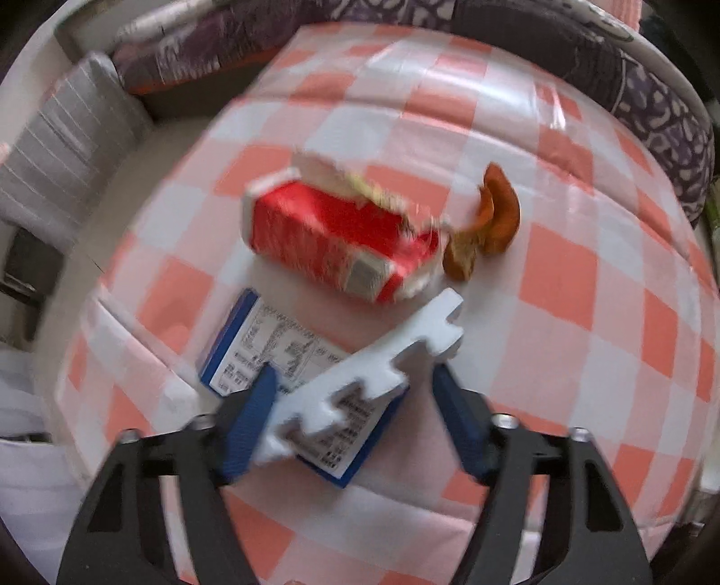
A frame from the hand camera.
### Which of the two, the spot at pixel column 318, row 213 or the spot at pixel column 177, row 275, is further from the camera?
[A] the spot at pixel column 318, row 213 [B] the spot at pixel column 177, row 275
B

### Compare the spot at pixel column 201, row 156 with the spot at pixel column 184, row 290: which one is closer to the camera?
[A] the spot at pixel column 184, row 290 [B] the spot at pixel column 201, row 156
A

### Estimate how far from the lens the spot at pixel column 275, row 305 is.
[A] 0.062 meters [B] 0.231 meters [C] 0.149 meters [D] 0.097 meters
C

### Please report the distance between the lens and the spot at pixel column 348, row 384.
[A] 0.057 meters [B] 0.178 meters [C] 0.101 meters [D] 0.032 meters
C

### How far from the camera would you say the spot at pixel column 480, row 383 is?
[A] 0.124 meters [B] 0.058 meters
A

